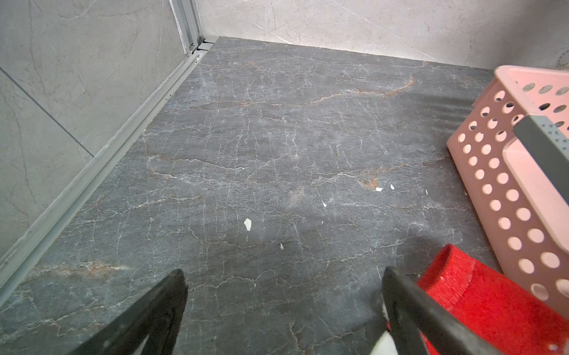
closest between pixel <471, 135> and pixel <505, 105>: pixel <505, 105>
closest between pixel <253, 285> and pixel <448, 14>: pixel <253, 285>
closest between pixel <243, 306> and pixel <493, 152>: pixel <243, 306>
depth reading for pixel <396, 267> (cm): 15.5
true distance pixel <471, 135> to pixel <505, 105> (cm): 3.6
